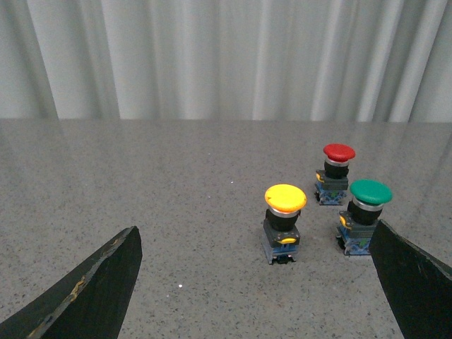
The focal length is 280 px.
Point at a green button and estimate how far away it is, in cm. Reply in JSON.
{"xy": [371, 192], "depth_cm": 27.1}
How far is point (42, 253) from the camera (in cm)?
29.9
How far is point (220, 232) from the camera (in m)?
0.33
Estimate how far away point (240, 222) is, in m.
0.35
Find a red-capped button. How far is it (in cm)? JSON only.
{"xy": [337, 152], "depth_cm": 34.6}
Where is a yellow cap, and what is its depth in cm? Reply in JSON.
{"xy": [286, 198], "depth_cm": 26.6}
